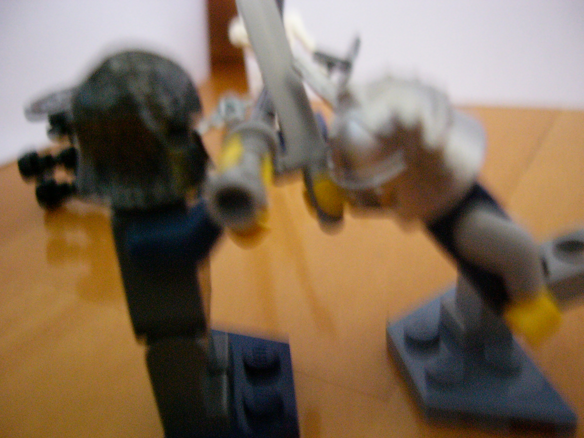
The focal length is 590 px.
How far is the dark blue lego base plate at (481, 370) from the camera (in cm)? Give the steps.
Edge pixels: (449, 290), (566, 433)
True size ≈ 2.6 cm
Apparent size = √((566 − 449)² + (433 − 290)²) = 185 px
Distance from the camera = focal length × true size / apparent size = 590 × 2.6 / 185 = 8.3 cm
